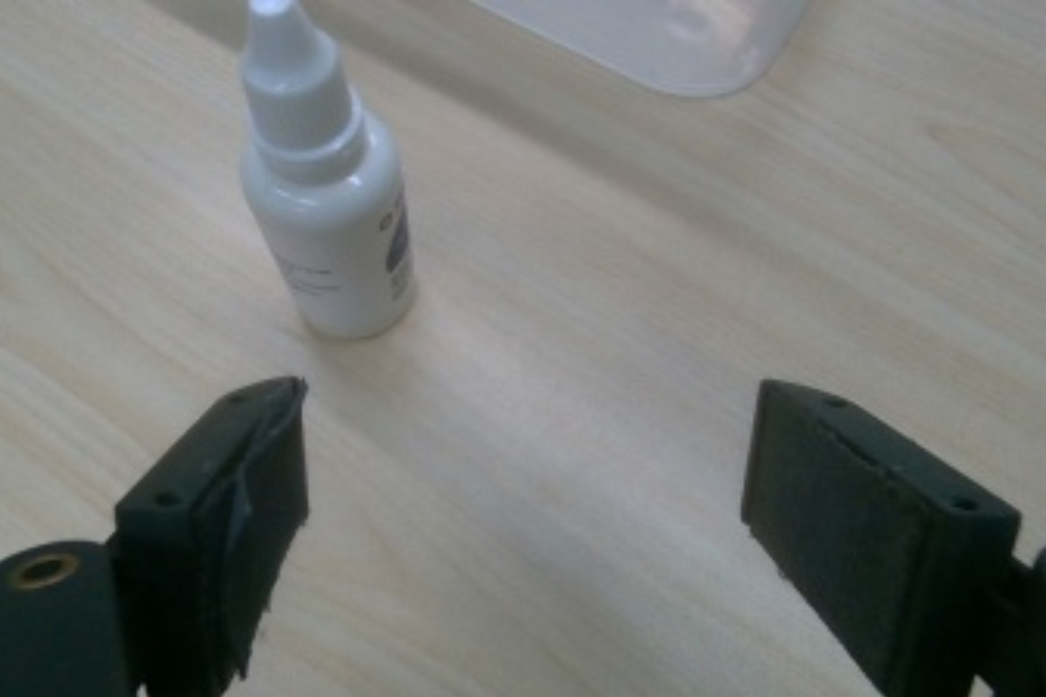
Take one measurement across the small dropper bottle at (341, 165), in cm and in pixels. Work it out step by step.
Real size ≈ 2.9 cm
Opposite edges: (240, 178), (398, 158)
Apparent size = sqrt((398 - 240)^2 + (178 - 158)^2) = 159 px
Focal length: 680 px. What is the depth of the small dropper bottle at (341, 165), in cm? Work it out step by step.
Depth = focal length * real size / apparent size = 680 * 2.9 / 159 = 12.4 cm
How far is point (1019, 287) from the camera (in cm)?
17.7
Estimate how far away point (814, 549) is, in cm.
8.4
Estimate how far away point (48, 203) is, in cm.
18.7
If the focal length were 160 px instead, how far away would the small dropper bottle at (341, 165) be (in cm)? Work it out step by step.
Depth = focal length * real size / apparent size = 160 * 2.9 / 159 = 2.9 cm
